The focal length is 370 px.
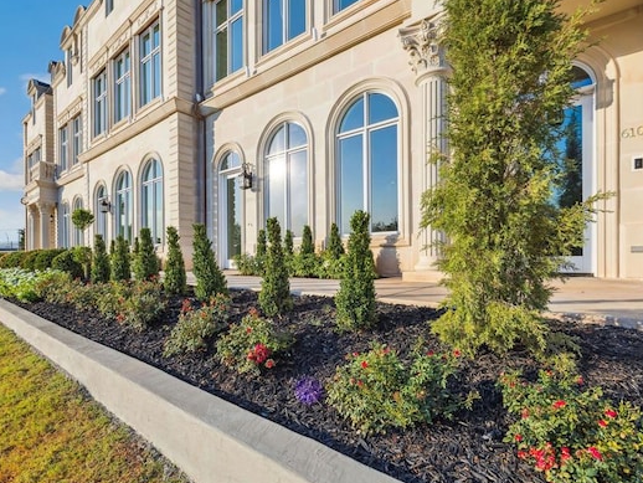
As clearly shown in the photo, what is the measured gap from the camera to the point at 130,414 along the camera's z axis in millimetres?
2624

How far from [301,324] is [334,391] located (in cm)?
148

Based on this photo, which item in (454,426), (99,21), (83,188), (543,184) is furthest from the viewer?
(83,188)

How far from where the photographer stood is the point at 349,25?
8576 mm

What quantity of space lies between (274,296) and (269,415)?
1954 millimetres

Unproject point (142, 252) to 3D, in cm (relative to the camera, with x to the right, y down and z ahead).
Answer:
(-320, 20, 643)

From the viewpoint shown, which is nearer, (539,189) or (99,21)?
(539,189)

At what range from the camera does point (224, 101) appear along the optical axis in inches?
443

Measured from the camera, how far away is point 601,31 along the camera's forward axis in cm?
660

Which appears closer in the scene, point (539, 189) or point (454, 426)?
point (454, 426)

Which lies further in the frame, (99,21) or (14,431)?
(99,21)

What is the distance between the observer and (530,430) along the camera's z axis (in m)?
1.73

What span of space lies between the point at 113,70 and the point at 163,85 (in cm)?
510

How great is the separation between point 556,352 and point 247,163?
9.32 metres

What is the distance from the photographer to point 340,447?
195 centimetres

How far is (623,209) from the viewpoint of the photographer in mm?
6343

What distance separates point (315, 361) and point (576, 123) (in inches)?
259

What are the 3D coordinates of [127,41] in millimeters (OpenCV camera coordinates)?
(-7675, -7846, 14474)

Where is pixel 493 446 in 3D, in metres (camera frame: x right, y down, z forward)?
(0.84, 1.02, 1.88)

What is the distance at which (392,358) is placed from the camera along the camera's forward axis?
2353 millimetres

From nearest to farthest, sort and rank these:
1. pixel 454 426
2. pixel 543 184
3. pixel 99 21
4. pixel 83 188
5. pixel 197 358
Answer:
pixel 454 426
pixel 543 184
pixel 197 358
pixel 99 21
pixel 83 188

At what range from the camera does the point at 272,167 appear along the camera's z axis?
10.3m

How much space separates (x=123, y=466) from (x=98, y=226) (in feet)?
54.3
